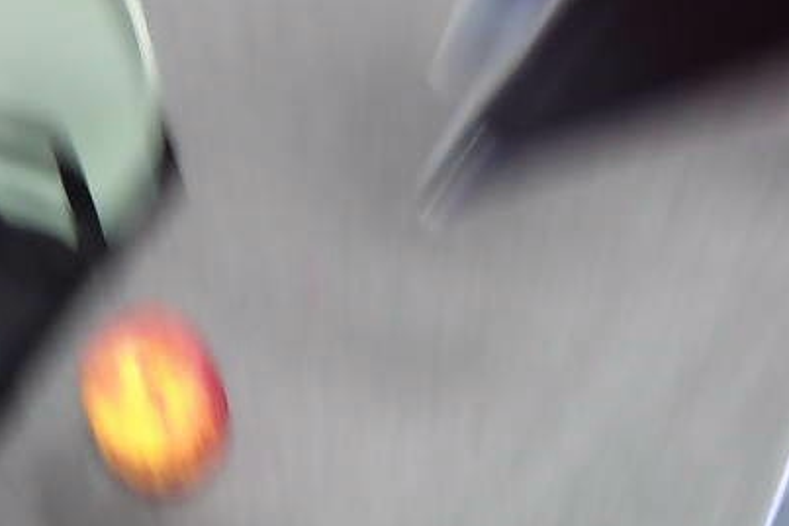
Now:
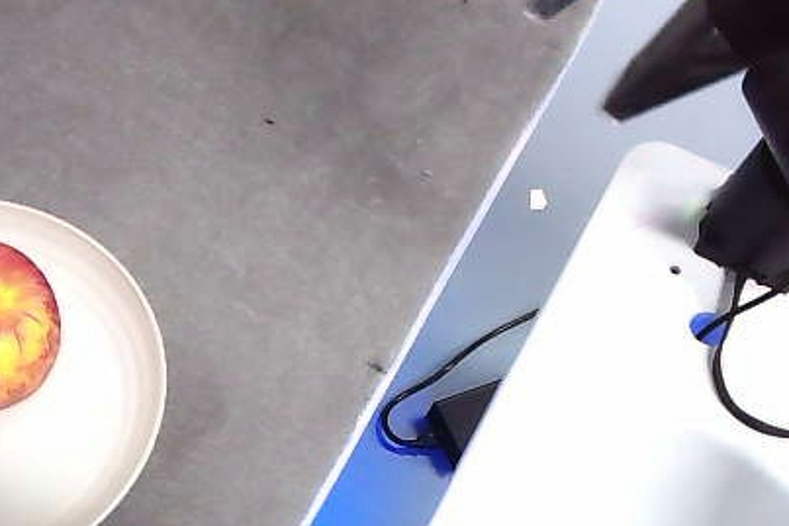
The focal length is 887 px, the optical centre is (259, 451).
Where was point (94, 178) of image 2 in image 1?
[284, 513]
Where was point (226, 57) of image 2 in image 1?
[420, 348]
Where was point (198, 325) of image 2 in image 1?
out of view
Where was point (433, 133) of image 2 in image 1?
[690, 404]
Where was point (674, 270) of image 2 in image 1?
out of view
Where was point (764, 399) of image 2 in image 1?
out of view
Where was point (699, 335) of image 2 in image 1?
out of view
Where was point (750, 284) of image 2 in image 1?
out of view
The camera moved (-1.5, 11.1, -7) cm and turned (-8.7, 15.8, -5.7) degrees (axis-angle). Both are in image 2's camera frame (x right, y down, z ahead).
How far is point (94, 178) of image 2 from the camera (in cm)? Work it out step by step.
Match in image 1: (284, 513)
Lens distortion: small
With the camera's turn undone = (284, 513) rotated by (8.7, -15.8, 5.7) degrees = (35, 367)
Shift in y = 367 − 178 = 189 px
Pixels from centre = 367 − 451 = -84 px
Depth = (focal length × move down − pixels from centre × move ahead) ÷ shift = (887 × 11.1 − (-84) × (-7)) ÷ 189 = (9845.7 − 588) ÷ 189 = 9257.7 ÷ 189 = 49.0 cm
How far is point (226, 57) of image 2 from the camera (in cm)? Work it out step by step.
Match in image 1: (420, 348)
Lens distortion: small
With the camera's turn undone = (420, 348) rotated by (8.7, -15.8, 5.7) degrees = (191, 214)
Shift in y = 214 − 57 = 157 px
Pixels from centre = 214 − 451 = -237 px
Depth = (focal length × move down − pixels from centre × move ahead) ÷ shift = (887 × 11.1 − (-237) × (-7)) ÷ 157 = (9845.7 − 1659) ÷ 157 = 8186.7 ÷ 157 = 52.1 cm
